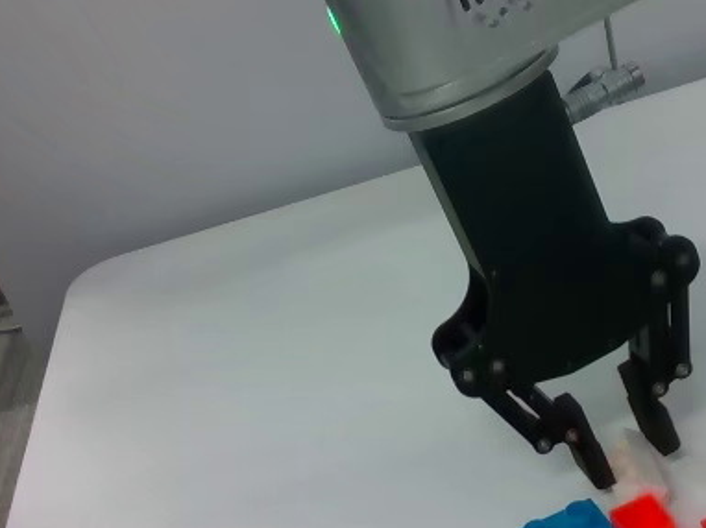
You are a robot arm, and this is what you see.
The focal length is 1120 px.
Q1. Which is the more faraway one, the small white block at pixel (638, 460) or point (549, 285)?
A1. My answer is the small white block at pixel (638, 460).

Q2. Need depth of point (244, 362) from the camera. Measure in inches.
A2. Roughly 21.2 inches.

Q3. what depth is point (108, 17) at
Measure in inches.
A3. Depth: 25.0 inches.

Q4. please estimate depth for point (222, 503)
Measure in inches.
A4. About 17.8 inches.

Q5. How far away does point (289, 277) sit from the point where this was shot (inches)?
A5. About 23.5 inches.

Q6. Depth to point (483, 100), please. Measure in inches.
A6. About 11.2 inches.

